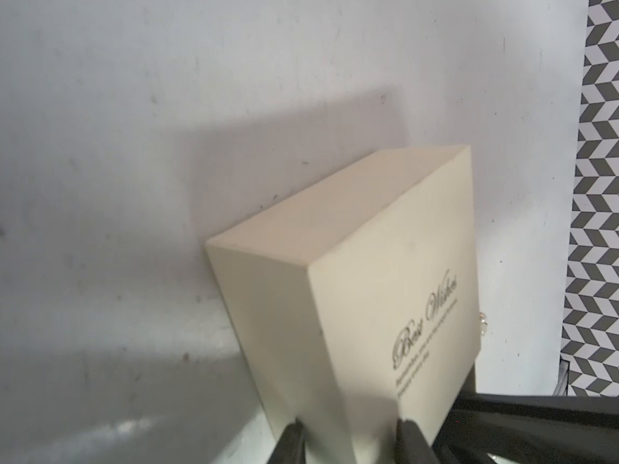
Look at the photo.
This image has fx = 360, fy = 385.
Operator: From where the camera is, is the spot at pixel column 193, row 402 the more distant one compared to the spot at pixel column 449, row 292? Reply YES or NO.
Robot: NO.
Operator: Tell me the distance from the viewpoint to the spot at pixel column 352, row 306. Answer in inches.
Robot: 3.1 inches.
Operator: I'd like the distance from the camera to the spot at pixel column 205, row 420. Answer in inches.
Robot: 3.7 inches.
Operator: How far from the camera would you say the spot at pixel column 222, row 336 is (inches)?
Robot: 3.7 inches.
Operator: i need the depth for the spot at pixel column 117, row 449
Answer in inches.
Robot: 3.1 inches.
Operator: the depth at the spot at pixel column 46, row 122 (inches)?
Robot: 2.4 inches.
